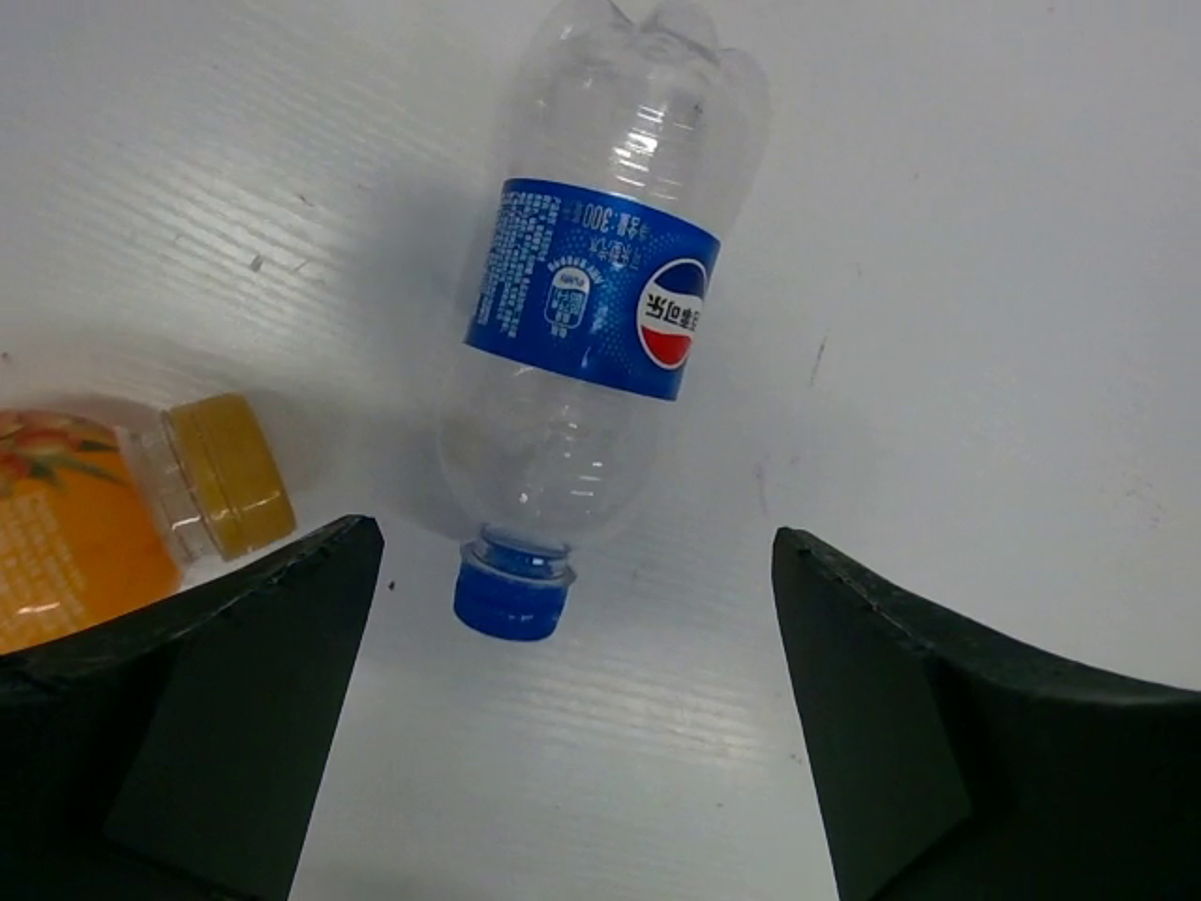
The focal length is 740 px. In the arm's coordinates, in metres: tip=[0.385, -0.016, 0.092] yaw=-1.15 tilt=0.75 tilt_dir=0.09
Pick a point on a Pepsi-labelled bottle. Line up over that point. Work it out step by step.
Pepsi-labelled bottle: at (592, 282)
Spot straight below the gripper: (527, 493)
Offset right in the image: about 0.010 m
Offset up in the image: about 0.052 m
Image right, in the arm's axes = (cos(yaw), sin(yaw)) = (cos(-1.15), sin(-1.15)) = (0.408, -0.913)
Image up, in the arm's axes = (-sin(yaw), cos(yaw)) = (0.913, 0.408)
Move = offset right * image right + offset up * image up = 0.010 * (0.408, -0.913) + 0.052 * (0.913, 0.408) = (0.052, 0.012) m
New position = tip + move = (0.385, -0.016) + (0.052, 0.012) = (0.437, -0.004) m
Distance to move = sqrt(0.052^2 + 0.012^2) = 0.053 m
Lined up already (within 0.02 m)? 0.053 >= 0.02, so no
